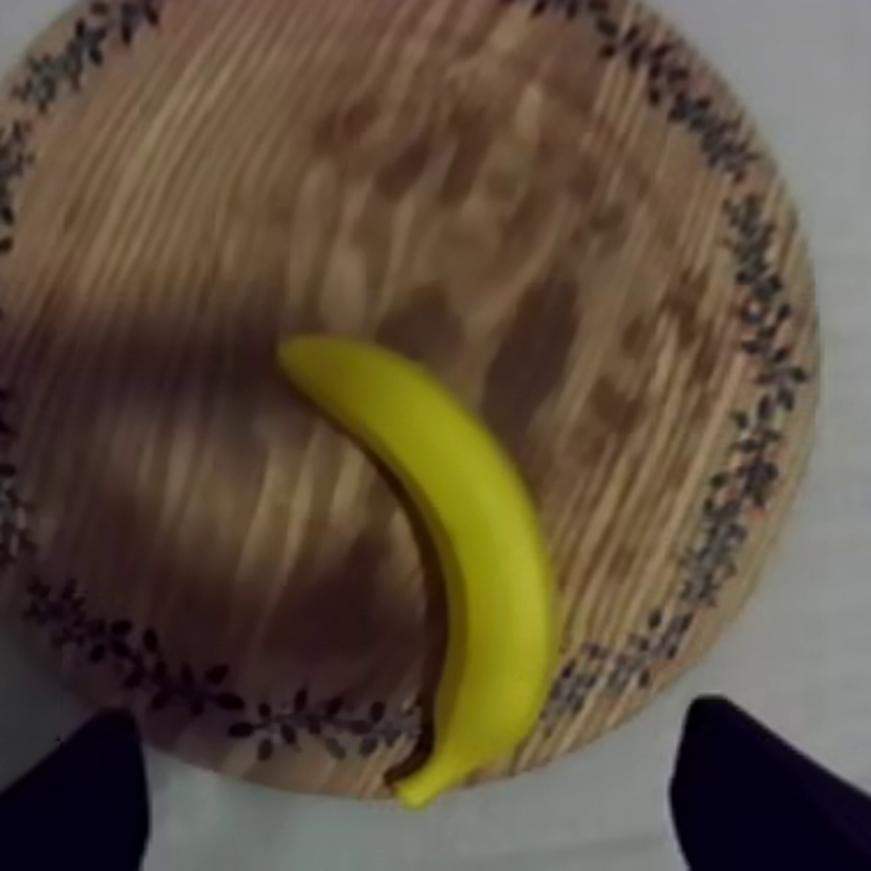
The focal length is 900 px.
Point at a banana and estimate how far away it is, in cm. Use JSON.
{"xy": [374, 392], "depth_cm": 29.3}
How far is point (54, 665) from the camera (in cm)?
29.4
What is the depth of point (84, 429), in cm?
30.0
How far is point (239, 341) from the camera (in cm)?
30.7
